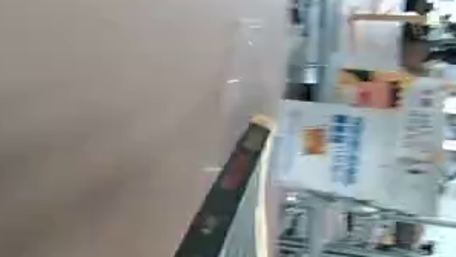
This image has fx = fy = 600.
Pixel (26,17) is 0.0 in above the tabletop.
